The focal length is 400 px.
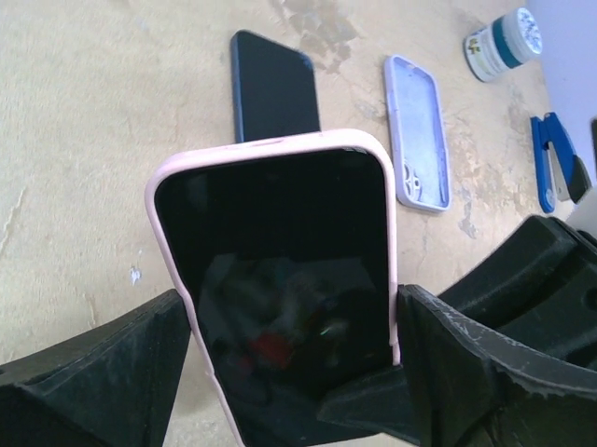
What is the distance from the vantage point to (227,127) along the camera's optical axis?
26.6 cm

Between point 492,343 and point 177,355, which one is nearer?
point 492,343

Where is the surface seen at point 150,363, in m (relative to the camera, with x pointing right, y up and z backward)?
(-0.041, -0.039, -0.112)

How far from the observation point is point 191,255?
0.122 meters

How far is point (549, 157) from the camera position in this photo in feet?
1.900

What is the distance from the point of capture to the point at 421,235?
37.0 centimetres

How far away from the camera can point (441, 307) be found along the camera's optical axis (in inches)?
4.49

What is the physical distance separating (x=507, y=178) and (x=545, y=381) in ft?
1.672

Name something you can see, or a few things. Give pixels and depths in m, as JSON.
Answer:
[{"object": "lavender case", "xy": [417, 144], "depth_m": 0.388}, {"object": "black phone", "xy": [275, 86], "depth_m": 0.287}, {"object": "dark screen", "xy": [279, 251], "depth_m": 0.125}]

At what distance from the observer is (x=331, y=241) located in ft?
0.410

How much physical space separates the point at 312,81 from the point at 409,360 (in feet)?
0.780

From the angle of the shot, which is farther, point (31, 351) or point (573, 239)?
point (31, 351)

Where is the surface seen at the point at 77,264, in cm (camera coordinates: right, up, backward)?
(-10.7, -2.0, -19.8)

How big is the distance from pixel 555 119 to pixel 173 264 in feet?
2.077

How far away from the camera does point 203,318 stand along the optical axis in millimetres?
137

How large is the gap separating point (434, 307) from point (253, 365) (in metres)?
0.073

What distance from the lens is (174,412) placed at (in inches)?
8.28

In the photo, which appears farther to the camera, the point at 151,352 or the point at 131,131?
the point at 131,131
